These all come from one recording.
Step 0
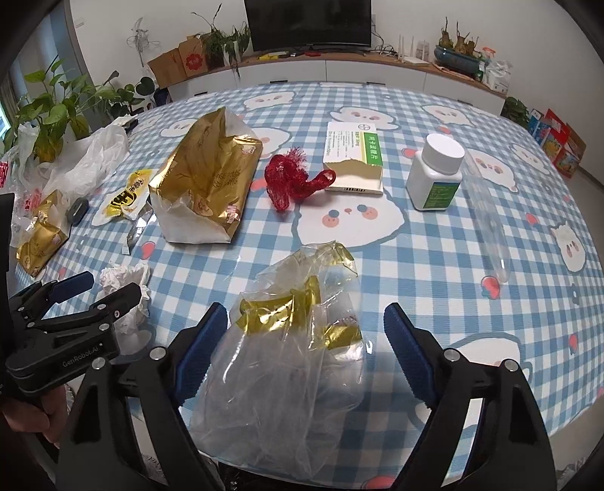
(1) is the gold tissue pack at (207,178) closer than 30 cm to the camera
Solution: Yes.
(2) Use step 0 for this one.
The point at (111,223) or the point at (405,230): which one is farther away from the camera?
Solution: The point at (111,223).
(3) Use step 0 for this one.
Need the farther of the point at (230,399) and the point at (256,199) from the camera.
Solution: The point at (256,199).
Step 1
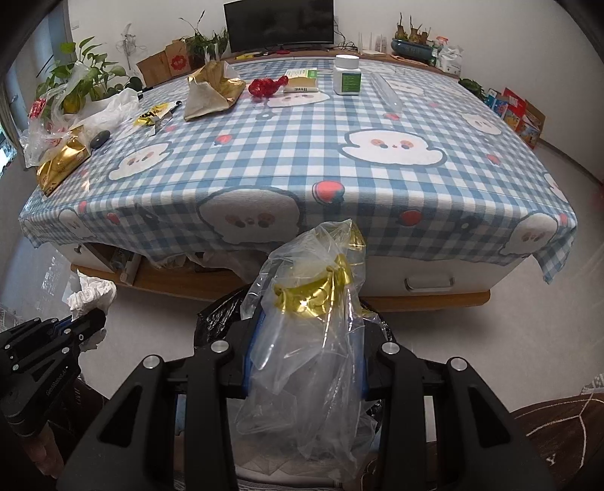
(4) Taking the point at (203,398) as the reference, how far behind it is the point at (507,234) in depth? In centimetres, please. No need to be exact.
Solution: 14 cm.
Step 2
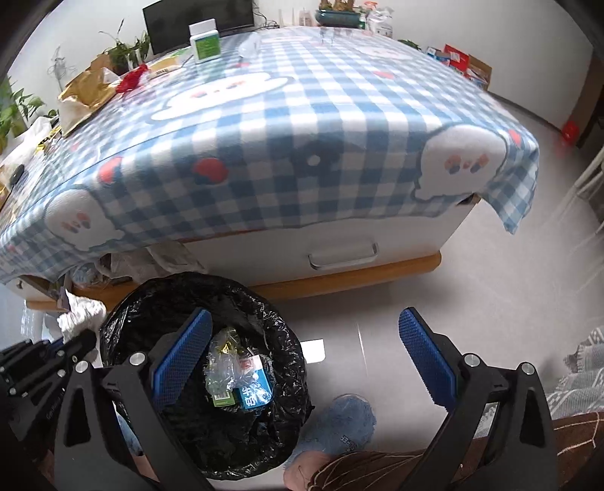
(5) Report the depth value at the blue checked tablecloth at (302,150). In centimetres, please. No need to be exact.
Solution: 13 cm.
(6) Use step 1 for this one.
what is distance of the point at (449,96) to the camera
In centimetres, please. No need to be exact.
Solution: 37 cm.
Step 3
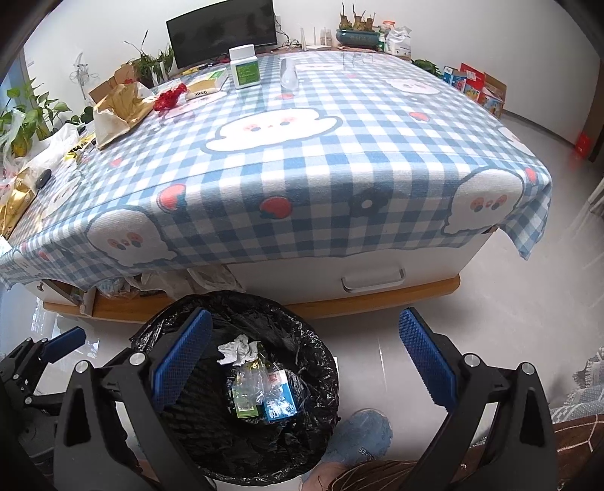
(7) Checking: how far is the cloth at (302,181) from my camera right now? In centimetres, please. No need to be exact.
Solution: 15 cm.
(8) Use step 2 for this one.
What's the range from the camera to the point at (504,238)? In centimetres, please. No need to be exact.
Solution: 63 cm.
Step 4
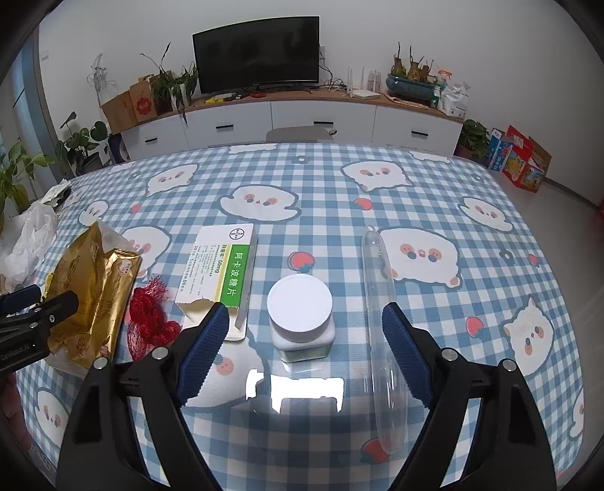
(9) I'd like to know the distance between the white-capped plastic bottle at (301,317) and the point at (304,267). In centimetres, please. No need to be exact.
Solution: 10 cm.
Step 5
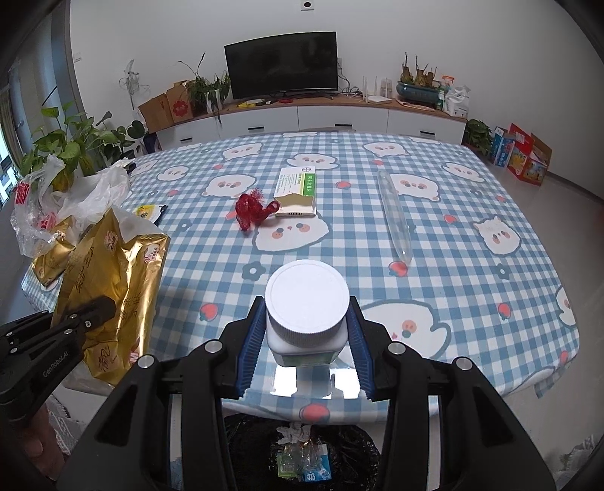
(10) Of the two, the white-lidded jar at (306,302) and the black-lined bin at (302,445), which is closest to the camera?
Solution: The white-lidded jar.
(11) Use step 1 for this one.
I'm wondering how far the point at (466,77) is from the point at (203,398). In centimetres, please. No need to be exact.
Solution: 221 cm.
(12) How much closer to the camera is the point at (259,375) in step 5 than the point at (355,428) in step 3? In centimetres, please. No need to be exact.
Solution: 17 cm.
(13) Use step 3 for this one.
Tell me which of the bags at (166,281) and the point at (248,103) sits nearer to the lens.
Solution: The point at (248,103).
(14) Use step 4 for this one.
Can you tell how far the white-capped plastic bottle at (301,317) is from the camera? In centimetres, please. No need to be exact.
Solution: 12 cm.
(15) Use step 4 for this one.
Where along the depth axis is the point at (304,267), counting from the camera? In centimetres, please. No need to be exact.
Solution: 22 cm.
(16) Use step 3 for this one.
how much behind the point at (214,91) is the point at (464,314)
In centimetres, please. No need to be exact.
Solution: 23 cm.
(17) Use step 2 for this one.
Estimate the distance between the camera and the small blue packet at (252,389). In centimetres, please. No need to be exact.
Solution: 39 cm.
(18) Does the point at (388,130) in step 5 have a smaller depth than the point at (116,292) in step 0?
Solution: No.
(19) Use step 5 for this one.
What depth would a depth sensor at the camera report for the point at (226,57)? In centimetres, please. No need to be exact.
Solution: 109 cm.
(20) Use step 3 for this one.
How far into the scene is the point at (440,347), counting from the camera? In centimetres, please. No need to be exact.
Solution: 7 cm.
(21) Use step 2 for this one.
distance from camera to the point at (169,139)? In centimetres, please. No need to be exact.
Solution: 12 cm.
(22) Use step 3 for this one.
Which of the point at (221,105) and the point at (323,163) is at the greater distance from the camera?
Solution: The point at (221,105).
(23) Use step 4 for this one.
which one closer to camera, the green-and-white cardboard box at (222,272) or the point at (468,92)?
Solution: The green-and-white cardboard box at (222,272).
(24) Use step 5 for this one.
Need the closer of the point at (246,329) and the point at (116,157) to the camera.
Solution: The point at (246,329).
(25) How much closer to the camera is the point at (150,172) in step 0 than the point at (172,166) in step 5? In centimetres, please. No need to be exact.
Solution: 24 cm.
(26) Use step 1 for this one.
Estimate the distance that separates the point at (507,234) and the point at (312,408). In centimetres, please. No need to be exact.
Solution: 27 cm.
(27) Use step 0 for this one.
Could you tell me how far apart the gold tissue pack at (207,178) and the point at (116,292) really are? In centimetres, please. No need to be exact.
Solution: 14 cm.
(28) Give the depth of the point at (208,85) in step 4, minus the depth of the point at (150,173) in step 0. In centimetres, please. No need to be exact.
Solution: 80 cm.
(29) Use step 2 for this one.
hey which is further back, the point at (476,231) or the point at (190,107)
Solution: The point at (476,231).
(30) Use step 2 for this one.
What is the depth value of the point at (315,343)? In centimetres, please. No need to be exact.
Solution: 49 cm.
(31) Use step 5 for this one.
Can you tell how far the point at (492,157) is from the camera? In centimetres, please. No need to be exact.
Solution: 140 cm.
